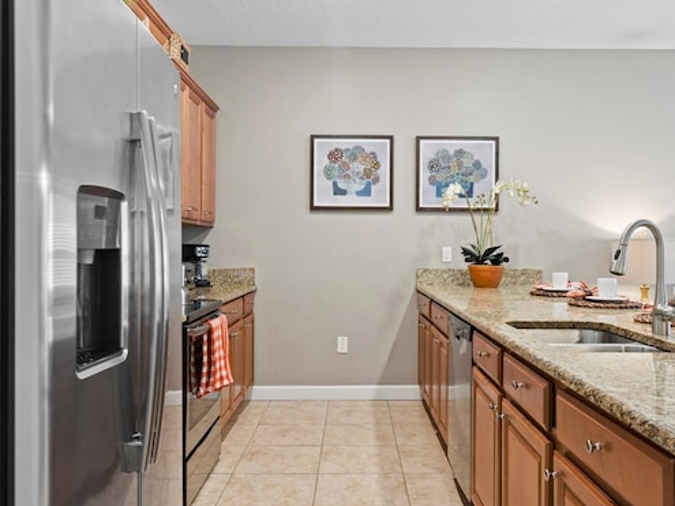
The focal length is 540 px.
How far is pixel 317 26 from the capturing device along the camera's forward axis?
12.3 ft

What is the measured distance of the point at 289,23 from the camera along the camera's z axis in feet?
12.2

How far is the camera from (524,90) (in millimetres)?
4108

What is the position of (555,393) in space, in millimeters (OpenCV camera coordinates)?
(546, 351, 1316)

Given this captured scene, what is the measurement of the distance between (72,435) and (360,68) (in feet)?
11.9

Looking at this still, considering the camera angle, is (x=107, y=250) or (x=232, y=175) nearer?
(x=107, y=250)

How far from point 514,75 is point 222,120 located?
228 cm

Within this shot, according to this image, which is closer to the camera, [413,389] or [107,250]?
[107,250]

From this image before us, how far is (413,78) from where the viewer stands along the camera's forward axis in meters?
4.12

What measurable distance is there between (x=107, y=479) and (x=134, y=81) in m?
0.86

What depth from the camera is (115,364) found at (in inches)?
45.5

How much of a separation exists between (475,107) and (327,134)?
116 centimetres

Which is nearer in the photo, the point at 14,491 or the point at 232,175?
the point at 14,491

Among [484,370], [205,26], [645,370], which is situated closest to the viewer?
[645,370]

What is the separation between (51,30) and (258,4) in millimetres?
2770

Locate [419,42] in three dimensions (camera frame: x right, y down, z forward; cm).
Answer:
(61, -157, 399)

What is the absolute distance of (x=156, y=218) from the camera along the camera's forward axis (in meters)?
1.24

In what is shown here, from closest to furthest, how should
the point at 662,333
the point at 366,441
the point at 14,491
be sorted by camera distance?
the point at 14,491 < the point at 662,333 < the point at 366,441

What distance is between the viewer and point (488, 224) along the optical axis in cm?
411

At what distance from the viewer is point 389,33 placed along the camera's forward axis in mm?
3826

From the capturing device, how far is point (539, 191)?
410 centimetres

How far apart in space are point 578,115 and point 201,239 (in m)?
3.07

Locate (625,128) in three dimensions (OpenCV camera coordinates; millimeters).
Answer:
(2246, -969, 4081)
